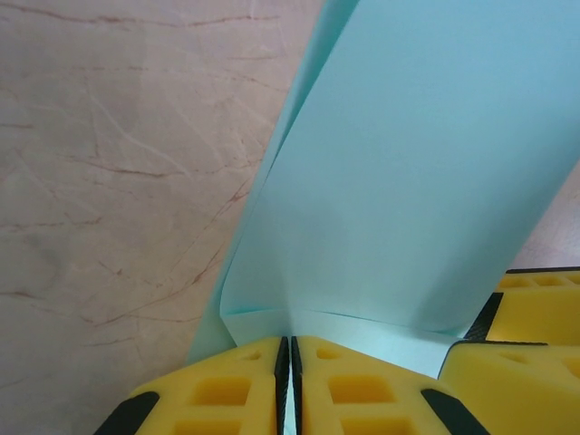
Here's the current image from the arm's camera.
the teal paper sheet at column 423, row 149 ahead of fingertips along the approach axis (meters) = 0.03
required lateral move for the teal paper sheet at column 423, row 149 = right
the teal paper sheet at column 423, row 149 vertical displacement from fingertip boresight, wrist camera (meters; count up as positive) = 0.05
